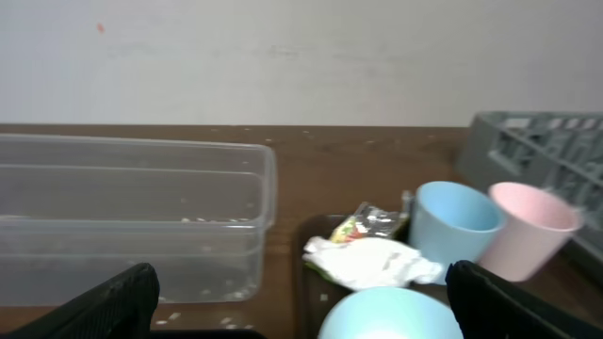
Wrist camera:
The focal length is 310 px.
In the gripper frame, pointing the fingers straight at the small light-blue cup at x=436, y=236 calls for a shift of 4.7 inches to the right and 4.0 inches down.
